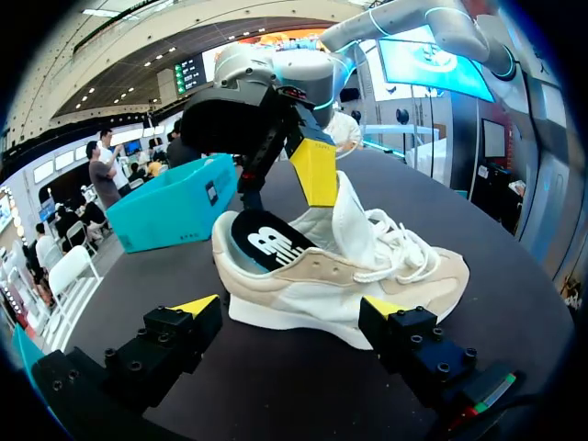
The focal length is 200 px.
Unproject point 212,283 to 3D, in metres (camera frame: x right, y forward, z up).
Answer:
(-0.124, 0.277, -0.091)

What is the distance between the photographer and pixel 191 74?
15.578 ft

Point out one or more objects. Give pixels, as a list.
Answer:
- shoe [367, 277]

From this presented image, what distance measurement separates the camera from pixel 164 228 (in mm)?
372

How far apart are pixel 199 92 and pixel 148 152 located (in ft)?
22.171

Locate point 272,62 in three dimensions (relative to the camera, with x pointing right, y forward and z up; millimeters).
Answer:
(-28, 205, 234)

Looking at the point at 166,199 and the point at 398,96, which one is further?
the point at 398,96

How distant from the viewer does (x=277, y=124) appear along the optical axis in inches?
6.33

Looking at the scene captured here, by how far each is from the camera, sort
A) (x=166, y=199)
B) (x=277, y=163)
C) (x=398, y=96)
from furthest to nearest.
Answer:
(x=398, y=96) > (x=277, y=163) > (x=166, y=199)

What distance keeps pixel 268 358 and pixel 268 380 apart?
0.026 m

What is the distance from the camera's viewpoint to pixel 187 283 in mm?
283

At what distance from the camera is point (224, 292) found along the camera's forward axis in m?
0.258

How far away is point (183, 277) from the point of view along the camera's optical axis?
0.297 m

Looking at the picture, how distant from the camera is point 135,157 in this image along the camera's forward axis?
4337 mm

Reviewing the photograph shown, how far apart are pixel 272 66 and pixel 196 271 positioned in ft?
1.145

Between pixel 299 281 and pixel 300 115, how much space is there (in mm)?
123

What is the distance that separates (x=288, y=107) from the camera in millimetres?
133

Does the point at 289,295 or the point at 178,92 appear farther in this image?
the point at 178,92
